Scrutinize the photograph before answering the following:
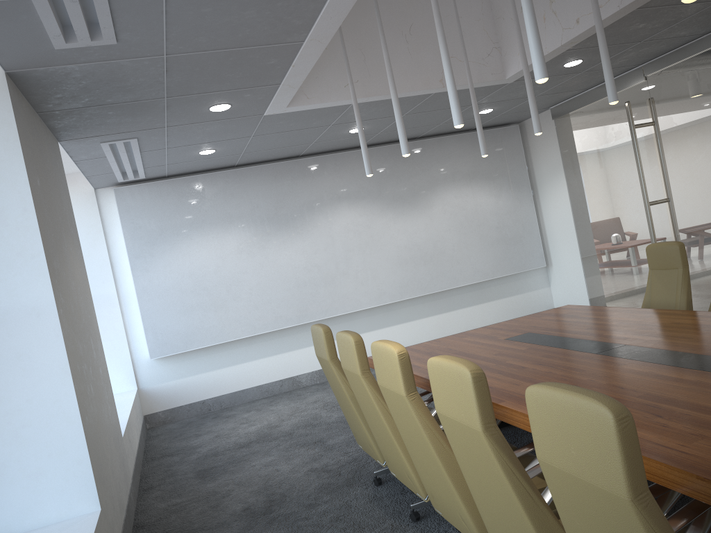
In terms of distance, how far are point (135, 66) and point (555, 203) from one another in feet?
25.2

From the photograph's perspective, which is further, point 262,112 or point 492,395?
point 262,112

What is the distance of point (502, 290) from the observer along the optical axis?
1056cm

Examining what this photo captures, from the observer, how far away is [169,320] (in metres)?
8.76

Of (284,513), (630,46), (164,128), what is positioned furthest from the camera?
(630,46)

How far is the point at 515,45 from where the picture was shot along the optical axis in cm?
676

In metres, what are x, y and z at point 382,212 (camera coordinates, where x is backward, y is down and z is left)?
(-9.75, -0.85, -0.43)

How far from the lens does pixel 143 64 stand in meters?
4.31

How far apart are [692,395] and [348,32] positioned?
4.98m

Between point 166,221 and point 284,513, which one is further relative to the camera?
point 166,221

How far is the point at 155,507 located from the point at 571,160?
7.58 m

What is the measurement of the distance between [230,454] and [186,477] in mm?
616

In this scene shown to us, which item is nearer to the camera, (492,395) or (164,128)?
(492,395)

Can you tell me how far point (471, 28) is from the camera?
6948 millimetres

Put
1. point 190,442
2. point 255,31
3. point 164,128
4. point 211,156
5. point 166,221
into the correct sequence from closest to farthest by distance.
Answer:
1. point 255,31
2. point 164,128
3. point 190,442
4. point 211,156
5. point 166,221

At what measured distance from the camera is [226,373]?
917 centimetres

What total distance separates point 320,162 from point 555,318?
4.82 metres

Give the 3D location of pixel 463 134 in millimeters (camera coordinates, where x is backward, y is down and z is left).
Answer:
(-10211, -2182, -1790)

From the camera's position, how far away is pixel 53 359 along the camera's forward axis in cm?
397

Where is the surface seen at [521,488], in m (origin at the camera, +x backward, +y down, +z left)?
(-2.40, 0.86, -0.65)

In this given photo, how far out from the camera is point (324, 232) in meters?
9.47

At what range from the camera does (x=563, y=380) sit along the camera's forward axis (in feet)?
12.3

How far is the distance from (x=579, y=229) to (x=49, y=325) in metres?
8.04
